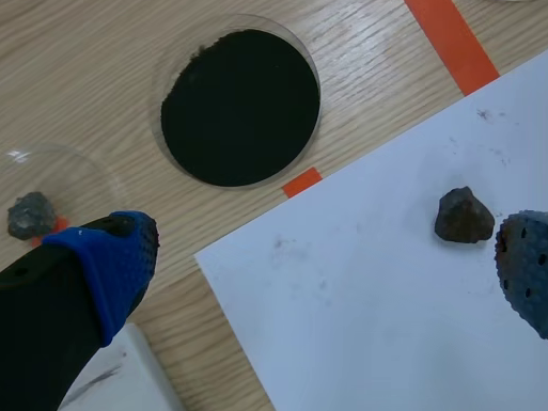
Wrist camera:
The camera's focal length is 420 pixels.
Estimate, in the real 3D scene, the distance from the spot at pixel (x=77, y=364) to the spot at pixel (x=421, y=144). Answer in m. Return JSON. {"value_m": 0.179}
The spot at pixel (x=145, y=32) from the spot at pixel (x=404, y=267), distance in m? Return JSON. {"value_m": 0.186}
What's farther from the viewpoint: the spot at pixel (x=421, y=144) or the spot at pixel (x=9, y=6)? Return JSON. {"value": "spot at pixel (x=9, y=6)"}
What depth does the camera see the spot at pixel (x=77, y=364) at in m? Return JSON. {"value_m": 0.084}
